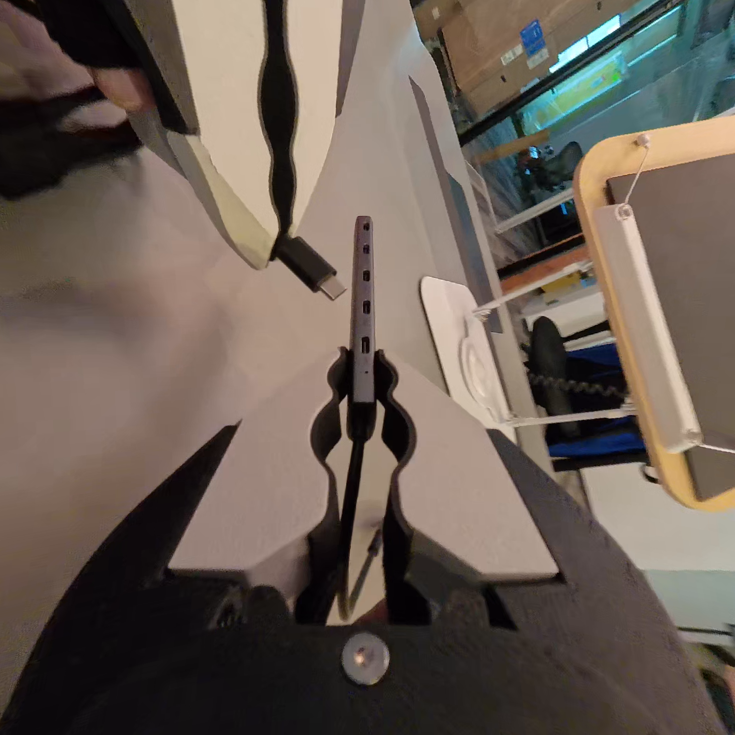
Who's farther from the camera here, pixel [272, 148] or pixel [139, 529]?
Pixel [272, 148]
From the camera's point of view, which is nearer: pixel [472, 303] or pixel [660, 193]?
Pixel [660, 193]
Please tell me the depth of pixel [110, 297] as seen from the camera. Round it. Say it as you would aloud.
Sixteen centimetres
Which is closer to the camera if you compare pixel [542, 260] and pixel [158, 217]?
Pixel [158, 217]
